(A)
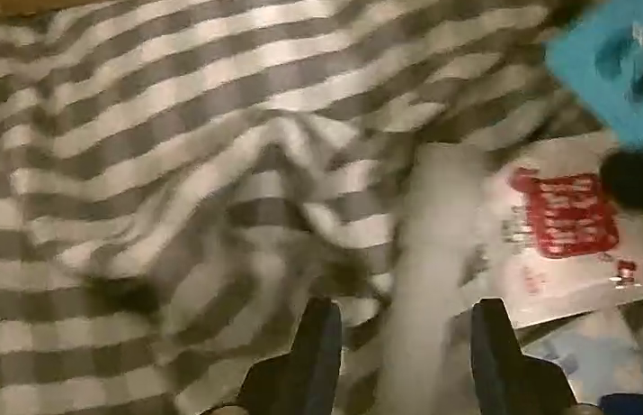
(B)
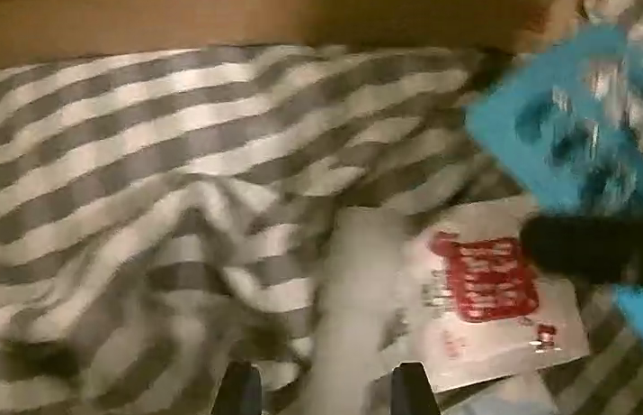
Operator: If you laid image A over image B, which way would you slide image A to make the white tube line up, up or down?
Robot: down
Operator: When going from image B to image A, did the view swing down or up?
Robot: down
